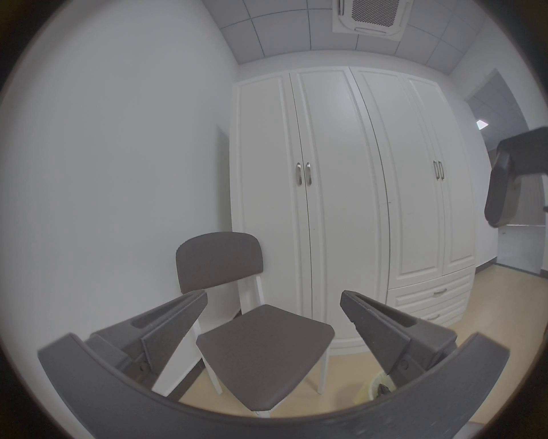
Operator: Can you tell how far the spot at [365, 229] is from the camera?
[1] 62 centimetres
[2] 29 centimetres
[3] 42 centimetres
[4] 92 centimetres
Robot: 1
Operator: Of the two, the spot at [215, 259] and the spot at [249, 119], which is closest to the camera?
[1] the spot at [215, 259]
[2] the spot at [249, 119]
Robot: 1
Operator: Tell me the distance from the viewpoint to the spot at [340, 91].
[1] 33 centimetres
[2] 63 centimetres
[3] 17 centimetres
Robot: 2
Operator: Compute the norm of the vector from the spot at [340, 91] to the spot at [302, 311].
[1] 26 centimetres
[2] 123 centimetres
[3] 57 centimetres
[4] 12 centimetres
Robot: 2
Operator: So how far away from us is the spot at [302, 311] in this picture?
[1] 31 centimetres
[2] 69 centimetres
[3] 7 centimetres
[4] 14 centimetres
Robot: 2
Operator: How far from the camera would you say the spot at [350, 106] is?
[1] 34 centimetres
[2] 18 centimetres
[3] 114 centimetres
[4] 62 centimetres
Robot: 4
